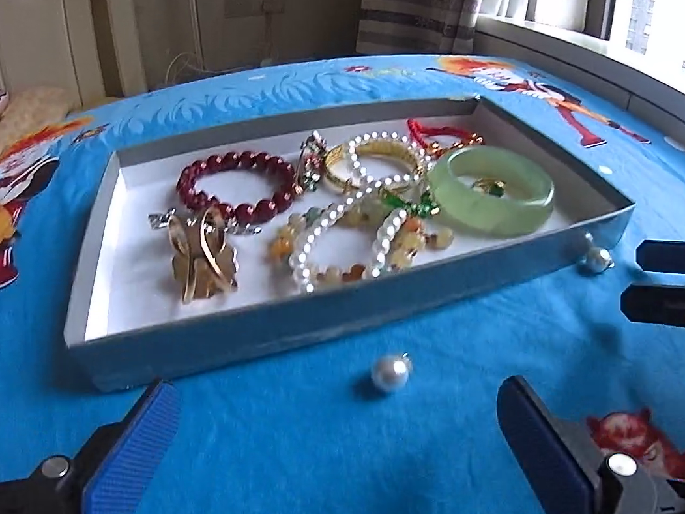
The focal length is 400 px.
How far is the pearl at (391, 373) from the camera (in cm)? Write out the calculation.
True size ~ 1.5 cm
Opposite edges: (371, 375), (410, 372)
Size in the image = sqrt((410 - 371)**2 + (375 - 372)**2) = 39 px
Distance from the camera = focal length * true size / size in the image = 400 * 1.5 / 39 = 15.4 cm
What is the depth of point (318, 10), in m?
1.047
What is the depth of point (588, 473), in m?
0.061
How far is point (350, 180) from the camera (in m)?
0.235
